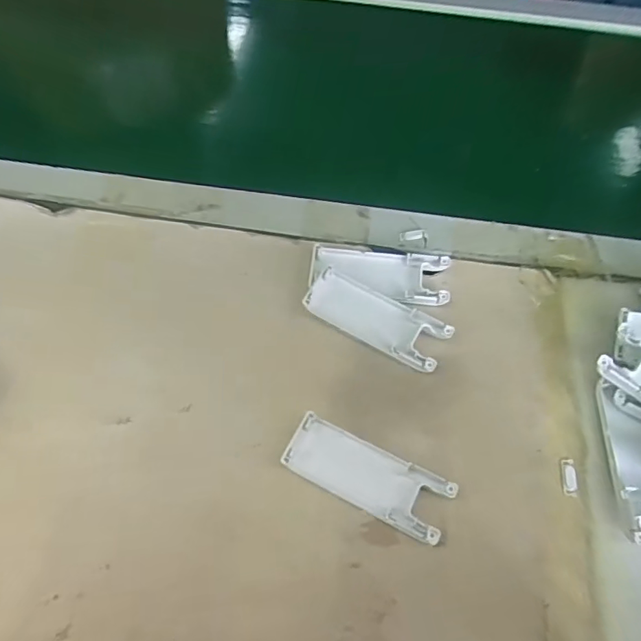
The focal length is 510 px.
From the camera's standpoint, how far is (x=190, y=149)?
1009 mm

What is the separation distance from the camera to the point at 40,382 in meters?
0.355

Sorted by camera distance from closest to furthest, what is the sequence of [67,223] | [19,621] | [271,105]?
[19,621]
[67,223]
[271,105]

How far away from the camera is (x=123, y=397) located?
1.152 feet

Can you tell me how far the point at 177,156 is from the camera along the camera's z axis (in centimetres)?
101.7

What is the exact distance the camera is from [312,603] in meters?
0.292

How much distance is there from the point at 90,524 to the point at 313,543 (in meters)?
0.136

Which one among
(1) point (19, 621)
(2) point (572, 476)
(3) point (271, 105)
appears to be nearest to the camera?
(1) point (19, 621)

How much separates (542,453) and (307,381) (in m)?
0.162

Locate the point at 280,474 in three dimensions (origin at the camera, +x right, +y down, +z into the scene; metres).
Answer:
(-0.026, 0.098, 0.326)

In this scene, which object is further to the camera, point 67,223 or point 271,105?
point 271,105

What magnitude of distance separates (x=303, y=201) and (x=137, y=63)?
616mm

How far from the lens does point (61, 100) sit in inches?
35.41

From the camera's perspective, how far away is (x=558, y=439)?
33.6cm

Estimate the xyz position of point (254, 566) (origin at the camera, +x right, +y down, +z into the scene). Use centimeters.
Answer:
(-3.9, 14.5, 30.1)

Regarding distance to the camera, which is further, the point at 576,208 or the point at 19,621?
the point at 576,208

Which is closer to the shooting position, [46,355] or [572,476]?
[572,476]

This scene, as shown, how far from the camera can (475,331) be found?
374mm

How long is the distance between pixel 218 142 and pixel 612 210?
2.735 ft

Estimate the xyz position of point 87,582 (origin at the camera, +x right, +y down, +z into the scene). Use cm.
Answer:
(-13.5, 15.2, 29.5)

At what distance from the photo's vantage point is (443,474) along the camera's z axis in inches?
12.76

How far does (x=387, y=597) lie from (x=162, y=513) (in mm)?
143

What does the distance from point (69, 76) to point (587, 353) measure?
3.011 feet
